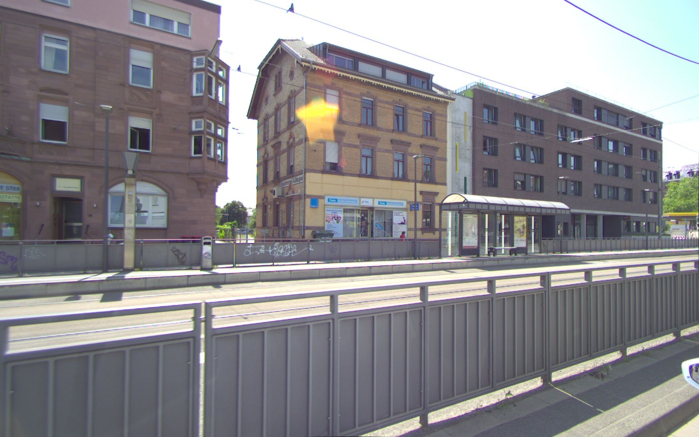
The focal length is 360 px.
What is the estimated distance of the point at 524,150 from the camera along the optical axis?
3713cm

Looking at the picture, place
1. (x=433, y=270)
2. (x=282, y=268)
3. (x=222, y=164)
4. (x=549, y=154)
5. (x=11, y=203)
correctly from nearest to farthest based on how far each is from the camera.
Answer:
(x=282, y=268), (x=433, y=270), (x=11, y=203), (x=222, y=164), (x=549, y=154)

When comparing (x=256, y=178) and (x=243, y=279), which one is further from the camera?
(x=256, y=178)

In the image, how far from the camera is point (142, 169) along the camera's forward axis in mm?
19628

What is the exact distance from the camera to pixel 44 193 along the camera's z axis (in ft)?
57.5

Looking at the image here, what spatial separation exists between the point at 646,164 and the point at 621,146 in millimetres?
6731

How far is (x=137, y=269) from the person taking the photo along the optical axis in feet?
30.5

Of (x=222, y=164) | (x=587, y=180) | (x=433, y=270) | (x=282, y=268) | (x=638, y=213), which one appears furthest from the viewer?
(x=638, y=213)

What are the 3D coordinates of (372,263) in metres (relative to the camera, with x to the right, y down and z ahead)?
(0.76, 1.47, 13.07)

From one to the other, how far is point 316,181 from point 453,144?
46.0 ft

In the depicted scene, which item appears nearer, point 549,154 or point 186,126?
point 186,126

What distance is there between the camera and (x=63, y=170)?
18.1 m

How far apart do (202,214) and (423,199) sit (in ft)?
64.0

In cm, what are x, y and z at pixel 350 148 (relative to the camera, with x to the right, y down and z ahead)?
(-15, -514, 2648)

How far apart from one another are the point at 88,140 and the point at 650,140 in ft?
218

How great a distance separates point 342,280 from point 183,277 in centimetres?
437

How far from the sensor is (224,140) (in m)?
22.5

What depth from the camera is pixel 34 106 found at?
17494mm

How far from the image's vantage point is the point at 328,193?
25.5 metres

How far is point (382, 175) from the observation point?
91.8ft

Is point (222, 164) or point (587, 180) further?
point (587, 180)

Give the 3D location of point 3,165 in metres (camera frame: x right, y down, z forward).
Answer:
(-16.17, -2.49, 16.64)

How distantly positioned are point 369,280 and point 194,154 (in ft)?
49.5
